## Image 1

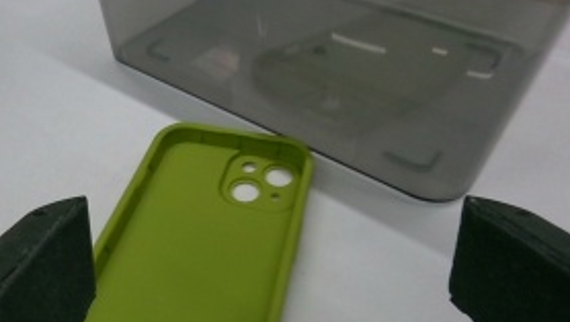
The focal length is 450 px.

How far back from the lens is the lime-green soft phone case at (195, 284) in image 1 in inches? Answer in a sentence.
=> The lime-green soft phone case at (195, 284) in image 1 sits 6.6 inches from the camera.
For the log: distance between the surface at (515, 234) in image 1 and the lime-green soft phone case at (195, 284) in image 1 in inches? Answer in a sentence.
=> The real-world distance between the surface at (515, 234) in image 1 and the lime-green soft phone case at (195, 284) in image 1 is approximately 4.7 inches.
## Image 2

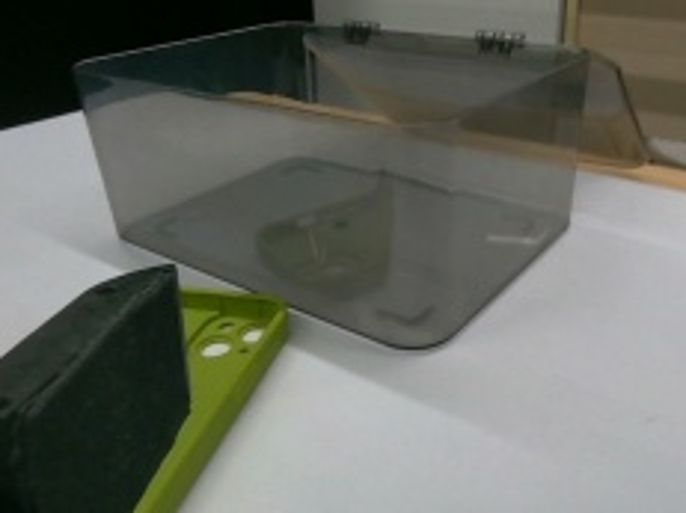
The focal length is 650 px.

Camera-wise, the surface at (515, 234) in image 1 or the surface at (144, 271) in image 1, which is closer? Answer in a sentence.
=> Comparing how far the surface at (515, 234) in image 1 and the surface at (144, 271) in image 1 are from the camera, the nearer is the surface at (515, 234) in image 1.
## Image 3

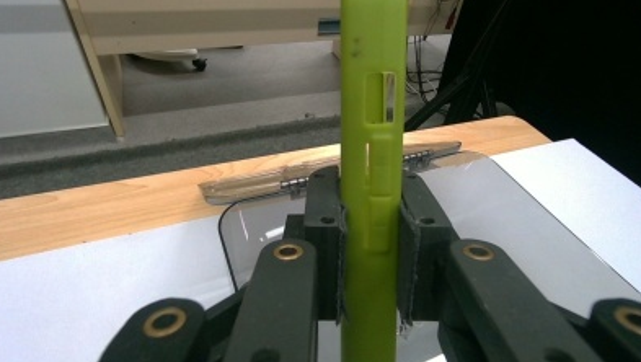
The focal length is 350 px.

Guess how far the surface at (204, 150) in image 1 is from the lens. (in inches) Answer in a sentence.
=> The camera sees the surface at (204, 150) in image 1 at a depth of 8.7 inches.
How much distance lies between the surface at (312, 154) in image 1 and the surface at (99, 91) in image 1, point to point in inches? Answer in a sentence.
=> The estimated distance from the surface at (99, 91) in image 1 to the surface at (312, 154) in image 1 is 5.2 inches.
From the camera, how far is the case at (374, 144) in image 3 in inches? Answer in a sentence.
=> The case at (374, 144) in image 3 sits 3.4 inches from the camera.
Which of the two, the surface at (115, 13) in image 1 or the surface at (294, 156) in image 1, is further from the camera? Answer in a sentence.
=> Out of the surface at (115, 13) in image 1 and the surface at (294, 156) in image 1, the one further from the camera is the surface at (115, 13) in image 1.
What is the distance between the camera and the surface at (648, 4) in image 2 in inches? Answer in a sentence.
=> The distance from the camera to the surface at (648, 4) in image 2 is 50.5 inches.
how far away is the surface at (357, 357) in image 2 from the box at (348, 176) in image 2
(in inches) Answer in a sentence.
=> The straight-line distance between the box at (348, 176) in image 2 and the surface at (357, 357) in image 2 is 3.0 inches.
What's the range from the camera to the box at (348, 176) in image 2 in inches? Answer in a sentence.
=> The depth of the box at (348, 176) in image 2 is 9.7 inches.
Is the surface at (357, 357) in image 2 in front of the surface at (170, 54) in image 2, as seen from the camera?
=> yes
